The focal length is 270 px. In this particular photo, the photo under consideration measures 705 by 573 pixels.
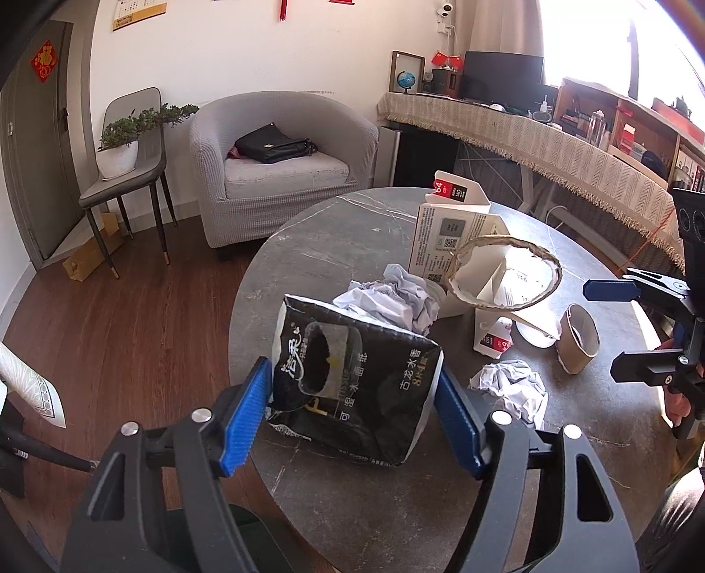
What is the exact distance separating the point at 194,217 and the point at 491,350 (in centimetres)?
163.6

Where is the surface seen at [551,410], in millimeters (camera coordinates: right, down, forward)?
(124, 73, 121)

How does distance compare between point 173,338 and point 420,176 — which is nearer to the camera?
point 173,338

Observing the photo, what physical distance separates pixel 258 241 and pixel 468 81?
1.58 meters

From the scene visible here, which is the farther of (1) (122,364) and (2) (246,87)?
(2) (246,87)

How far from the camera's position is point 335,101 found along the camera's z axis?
1034 mm

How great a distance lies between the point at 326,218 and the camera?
0.27m

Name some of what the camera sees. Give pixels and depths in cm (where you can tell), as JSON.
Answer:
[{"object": "grey armchair", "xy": [281, 168], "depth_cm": 90.7}, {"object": "black tissue bag", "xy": [353, 388], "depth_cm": 9.7}, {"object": "round grey table", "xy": [397, 507], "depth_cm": 8.8}, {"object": "potted plant", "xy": [118, 150]}, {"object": "dark bin", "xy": [250, 525]}]

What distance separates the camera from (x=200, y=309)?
84.4 centimetres

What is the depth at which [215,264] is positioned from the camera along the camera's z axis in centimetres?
104.1

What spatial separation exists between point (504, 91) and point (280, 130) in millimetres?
1225

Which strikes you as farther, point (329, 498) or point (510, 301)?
point (510, 301)

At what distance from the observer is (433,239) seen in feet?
0.52

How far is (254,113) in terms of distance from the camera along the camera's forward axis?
106.1 cm

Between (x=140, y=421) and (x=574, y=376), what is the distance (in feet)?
2.87

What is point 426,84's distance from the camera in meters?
1.30

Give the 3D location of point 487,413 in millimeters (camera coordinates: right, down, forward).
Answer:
(46, 40, 75)

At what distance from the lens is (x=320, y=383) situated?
0.327 ft
